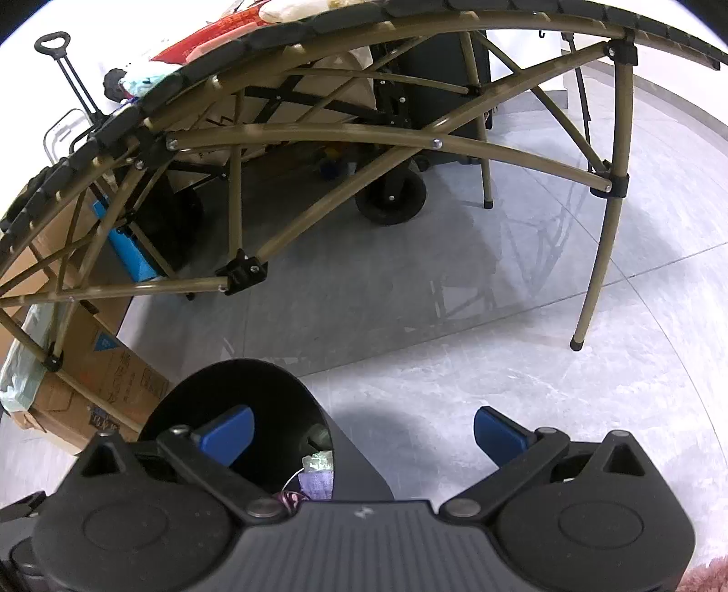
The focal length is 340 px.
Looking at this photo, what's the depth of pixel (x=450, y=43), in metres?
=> 0.579 metres
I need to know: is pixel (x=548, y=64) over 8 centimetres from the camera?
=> Yes
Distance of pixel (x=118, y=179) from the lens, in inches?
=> 24.3 inches
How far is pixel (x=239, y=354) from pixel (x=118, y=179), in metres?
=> 0.559 metres
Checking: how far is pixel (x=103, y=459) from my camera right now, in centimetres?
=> 6.6 centimetres
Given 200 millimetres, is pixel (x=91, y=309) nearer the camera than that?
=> No
